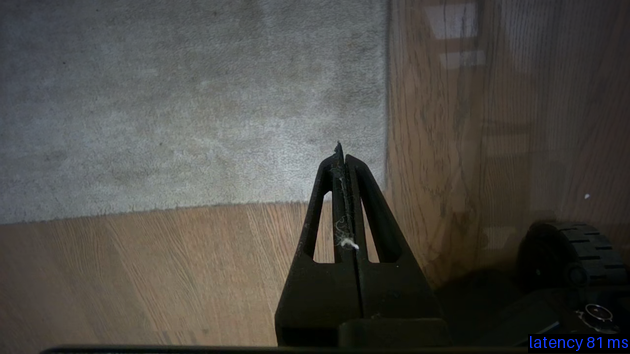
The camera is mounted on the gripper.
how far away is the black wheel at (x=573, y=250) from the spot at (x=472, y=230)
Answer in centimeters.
13.5 cm.
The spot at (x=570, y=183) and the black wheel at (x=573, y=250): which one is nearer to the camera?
The black wheel at (x=573, y=250).
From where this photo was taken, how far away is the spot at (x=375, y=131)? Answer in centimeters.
44.5 cm.
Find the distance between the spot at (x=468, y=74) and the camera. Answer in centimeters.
42.5 cm.
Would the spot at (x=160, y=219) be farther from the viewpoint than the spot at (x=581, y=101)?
Yes.
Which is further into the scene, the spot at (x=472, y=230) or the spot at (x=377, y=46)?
The spot at (x=472, y=230).
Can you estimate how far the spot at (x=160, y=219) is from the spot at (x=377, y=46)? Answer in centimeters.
43.2 cm.
